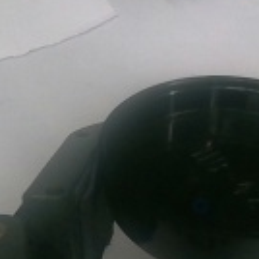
**ok so point (x=257, y=45) and point (x=70, y=118), which one is further away from the camera in this shot**
Point (x=257, y=45)

**I want to know how far point (x=68, y=32) is from the camera. Report lengths in m.**
About 0.176 meters

**please estimate depth for point (x=2, y=115)
Report lengths in m.**
About 0.154 meters

**Would you say point (x=62, y=35) lies more than 0.35 meters from where the camera is? Write 1 for yes and 0 for no.**
0

**Depth check: is point (x=99, y=107) in front of point (x=213, y=140) from the camera's point of view? Write 1 for yes and 0 for no.**
0

**Give an estimate of the distance between point (x=62, y=35) and point (x=257, y=45). Report lengths in m.**
About 0.084 meters

**What is the true 3D distance from point (x=99, y=107) to point (x=68, y=32) in m?**
About 0.038 meters

